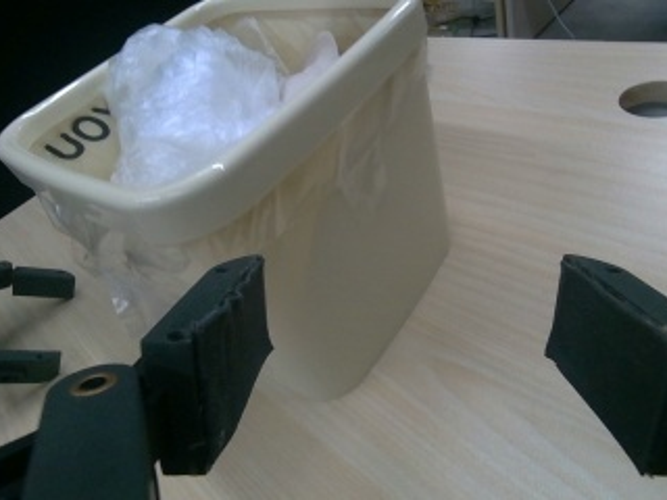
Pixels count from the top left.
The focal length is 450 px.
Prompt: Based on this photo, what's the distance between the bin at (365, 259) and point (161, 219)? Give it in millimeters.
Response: approx. 96 mm

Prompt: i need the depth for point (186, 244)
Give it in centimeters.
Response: approx. 14.5 cm

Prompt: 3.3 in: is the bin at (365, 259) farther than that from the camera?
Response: yes

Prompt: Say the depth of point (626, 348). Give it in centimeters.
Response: approx. 7.2 cm

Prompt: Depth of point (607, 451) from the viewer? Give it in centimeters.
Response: approx. 17.8 cm

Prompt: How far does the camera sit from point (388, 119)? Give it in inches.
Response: approx. 7.4 in

